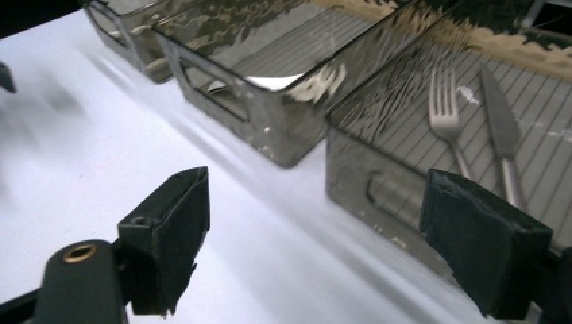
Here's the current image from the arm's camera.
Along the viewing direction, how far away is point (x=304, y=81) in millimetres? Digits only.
186
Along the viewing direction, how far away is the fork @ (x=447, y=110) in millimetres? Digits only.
254
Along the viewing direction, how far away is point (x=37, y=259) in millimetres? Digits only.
203
